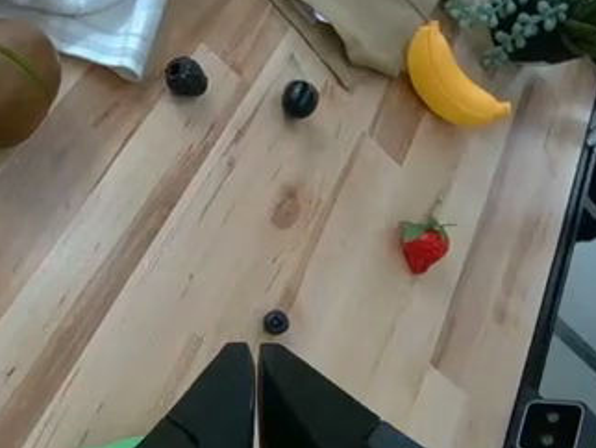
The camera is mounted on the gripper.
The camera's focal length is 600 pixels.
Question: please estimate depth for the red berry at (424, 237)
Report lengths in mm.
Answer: 432 mm

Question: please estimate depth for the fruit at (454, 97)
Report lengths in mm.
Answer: 476 mm

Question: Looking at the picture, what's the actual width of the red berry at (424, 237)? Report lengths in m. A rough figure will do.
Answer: 0.03 m

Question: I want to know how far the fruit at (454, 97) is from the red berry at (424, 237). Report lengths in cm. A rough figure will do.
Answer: 13 cm

